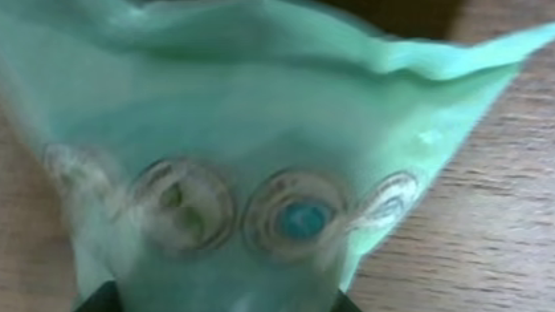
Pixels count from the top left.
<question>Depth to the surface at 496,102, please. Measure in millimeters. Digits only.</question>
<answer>86</answer>
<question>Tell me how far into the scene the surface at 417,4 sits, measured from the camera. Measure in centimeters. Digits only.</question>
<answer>7.6</answer>
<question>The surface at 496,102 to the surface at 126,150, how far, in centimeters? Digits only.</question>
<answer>6.8</answer>
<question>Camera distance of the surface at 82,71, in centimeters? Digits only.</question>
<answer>7.2</answer>
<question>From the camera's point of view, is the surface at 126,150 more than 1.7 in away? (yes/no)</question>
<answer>Yes.</answer>
